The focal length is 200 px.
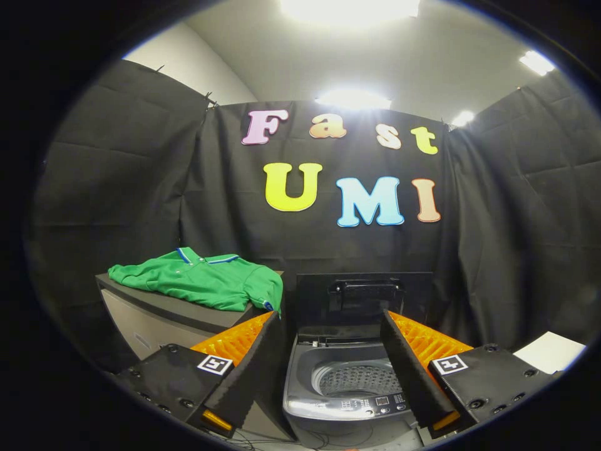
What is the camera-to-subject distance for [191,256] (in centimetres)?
49.0

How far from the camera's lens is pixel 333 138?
110.2 cm

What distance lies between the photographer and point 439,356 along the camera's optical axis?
0.062 m

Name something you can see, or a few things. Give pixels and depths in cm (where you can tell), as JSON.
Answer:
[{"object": "small top-loading washing machine", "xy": [347, 388]}, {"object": "green polo shirt", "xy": [205, 283], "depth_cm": 32.5}, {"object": "grey cabinet", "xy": [148, 317]}, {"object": "pale flat sheet", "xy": [552, 351]}]

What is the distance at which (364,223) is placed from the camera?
101.2 centimetres

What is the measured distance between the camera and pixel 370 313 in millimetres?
452

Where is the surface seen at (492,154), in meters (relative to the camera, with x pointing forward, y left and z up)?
(0.703, -1.107, 0.517)

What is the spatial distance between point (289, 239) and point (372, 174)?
612mm

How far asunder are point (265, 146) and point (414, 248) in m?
1.076

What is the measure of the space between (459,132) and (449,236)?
0.931 m

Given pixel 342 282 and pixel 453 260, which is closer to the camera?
pixel 342 282

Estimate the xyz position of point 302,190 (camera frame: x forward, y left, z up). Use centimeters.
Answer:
(107.5, -0.8, 21.4)

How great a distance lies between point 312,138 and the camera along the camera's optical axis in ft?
3.643

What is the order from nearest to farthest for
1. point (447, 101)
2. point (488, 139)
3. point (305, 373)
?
point (305, 373) < point (488, 139) < point (447, 101)

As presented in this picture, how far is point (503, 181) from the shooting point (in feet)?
2.108

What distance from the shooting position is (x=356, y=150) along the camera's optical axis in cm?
106.9

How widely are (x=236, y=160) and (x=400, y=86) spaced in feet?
7.111

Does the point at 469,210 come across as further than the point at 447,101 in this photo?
No
